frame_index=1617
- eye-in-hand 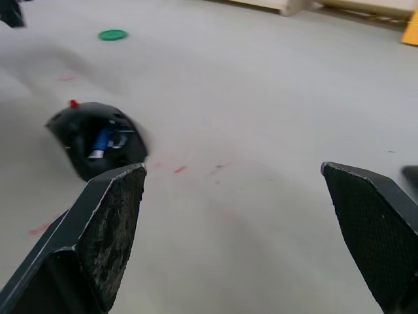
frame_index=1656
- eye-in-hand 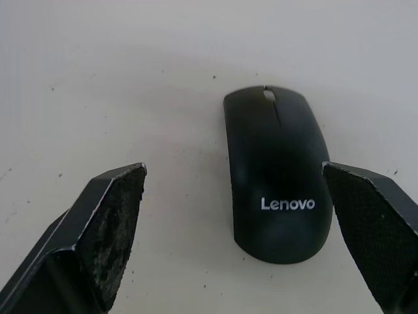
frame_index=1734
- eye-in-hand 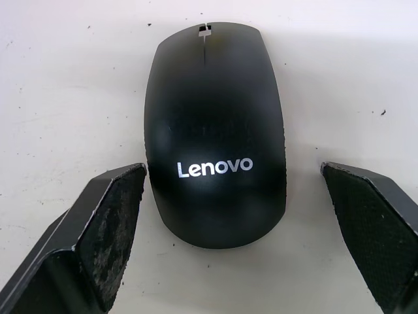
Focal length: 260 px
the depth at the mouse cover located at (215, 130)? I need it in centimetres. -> Relative to the camera, the mouse cover located at (215, 130) sits at a depth of 9.0 cm.
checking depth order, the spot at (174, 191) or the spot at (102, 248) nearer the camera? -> Of the spot at (174, 191) and the spot at (102, 248), the one in front from the camera's view is the spot at (102, 248).
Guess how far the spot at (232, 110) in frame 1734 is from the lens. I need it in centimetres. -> From the lens, the spot at (232, 110) in frame 1734 is about 9.3 cm away.
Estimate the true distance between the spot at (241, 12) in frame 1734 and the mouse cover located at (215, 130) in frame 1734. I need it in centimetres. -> The distance of the spot at (241, 12) in frame 1734 from the mouse cover located at (215, 130) in frame 1734 is about 8.7 cm.
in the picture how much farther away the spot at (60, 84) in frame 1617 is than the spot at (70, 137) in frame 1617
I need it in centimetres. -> The depth offset of the spot at (60, 84) in frame 1617 relative to the spot at (70, 137) in frame 1617 is 11.8 cm.
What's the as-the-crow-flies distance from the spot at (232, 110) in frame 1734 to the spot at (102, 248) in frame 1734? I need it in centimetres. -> A string stretched from the spot at (232, 110) in frame 1734 to the spot at (102, 248) in frame 1734 would measure 6.0 cm.
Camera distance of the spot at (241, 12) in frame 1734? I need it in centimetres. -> In camera coordinates, the spot at (241, 12) in frame 1734 has a depth of 13.9 cm.
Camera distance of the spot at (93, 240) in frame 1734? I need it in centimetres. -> From where the picture was taken, the spot at (93, 240) in frame 1734 is about 6.0 cm away.
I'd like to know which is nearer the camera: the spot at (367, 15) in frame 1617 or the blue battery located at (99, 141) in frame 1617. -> Comparing how far the spot at (367, 15) in frame 1617 and the blue battery located at (99, 141) in frame 1617 are from the camera, the nearer is the blue battery located at (99, 141) in frame 1617.
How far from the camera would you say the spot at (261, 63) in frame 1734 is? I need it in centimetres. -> Along the camera's viewing axis, the spot at (261, 63) in frame 1734 is 10.6 cm out.
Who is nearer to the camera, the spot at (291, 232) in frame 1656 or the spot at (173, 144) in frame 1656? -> From the camera's viewpoint, the closer of the spot at (291, 232) in frame 1656 and the spot at (173, 144) in frame 1656 is the spot at (291, 232) in frame 1656.
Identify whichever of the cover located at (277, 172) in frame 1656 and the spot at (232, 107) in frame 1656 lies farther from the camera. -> Of the two, the cover located at (277, 172) in frame 1656 and the spot at (232, 107) in frame 1656, the farther is the spot at (232, 107) in frame 1656.
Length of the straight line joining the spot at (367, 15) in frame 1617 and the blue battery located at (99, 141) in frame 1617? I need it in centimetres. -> The segment joining the spot at (367, 15) in frame 1617 and the blue battery located at (99, 141) in frame 1617 has a length of 61.3 cm.
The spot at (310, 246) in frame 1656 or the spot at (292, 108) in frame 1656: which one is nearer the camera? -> Of the spot at (310, 246) in frame 1656 and the spot at (292, 108) in frame 1656, nearest the camera position is the spot at (310, 246) in frame 1656.
